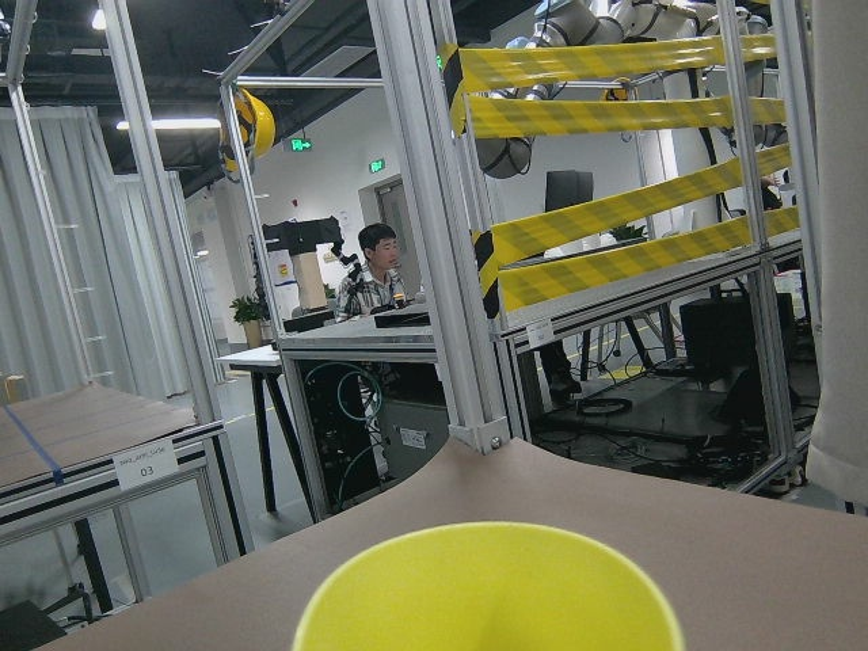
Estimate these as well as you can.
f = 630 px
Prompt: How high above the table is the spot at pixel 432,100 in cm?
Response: 25.2 cm

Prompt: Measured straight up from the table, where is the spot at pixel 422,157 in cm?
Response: 21.5 cm

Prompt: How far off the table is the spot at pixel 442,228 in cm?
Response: 16.5 cm

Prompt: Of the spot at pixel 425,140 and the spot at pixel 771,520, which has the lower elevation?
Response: the spot at pixel 771,520

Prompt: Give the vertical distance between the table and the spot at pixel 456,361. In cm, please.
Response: 7.2 cm

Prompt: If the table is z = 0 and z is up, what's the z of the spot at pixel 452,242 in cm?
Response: 15.4 cm

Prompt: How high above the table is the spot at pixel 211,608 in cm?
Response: 0.0 cm

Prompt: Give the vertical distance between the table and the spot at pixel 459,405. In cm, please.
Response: 3.9 cm

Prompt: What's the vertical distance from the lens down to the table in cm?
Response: 17.4 cm

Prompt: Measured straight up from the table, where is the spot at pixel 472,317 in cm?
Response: 10.0 cm

